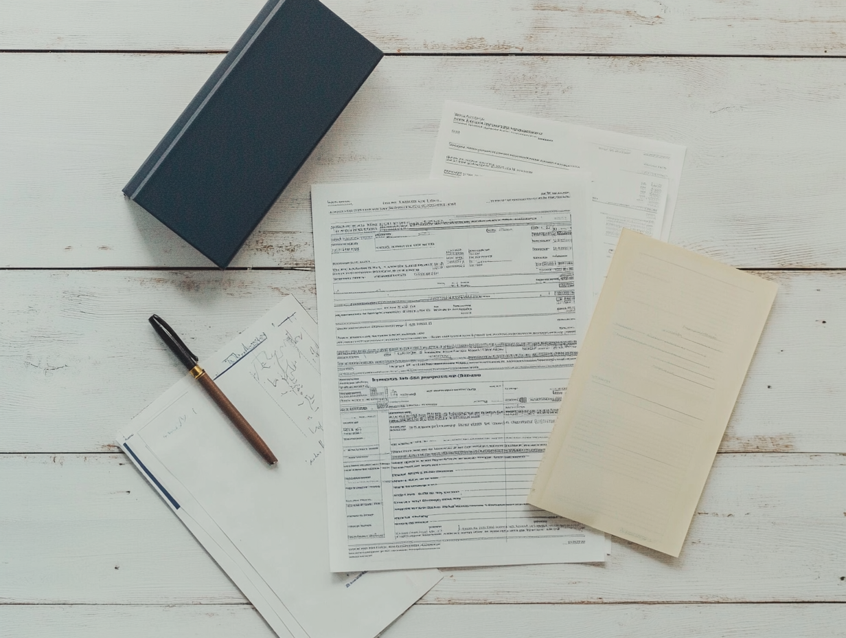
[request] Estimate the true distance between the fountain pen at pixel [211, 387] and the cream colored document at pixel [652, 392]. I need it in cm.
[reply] 33.1
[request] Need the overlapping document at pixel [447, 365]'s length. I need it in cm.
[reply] 29.2
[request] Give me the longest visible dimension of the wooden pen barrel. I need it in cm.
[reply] 9.2
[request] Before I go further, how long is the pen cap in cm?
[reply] 4.9
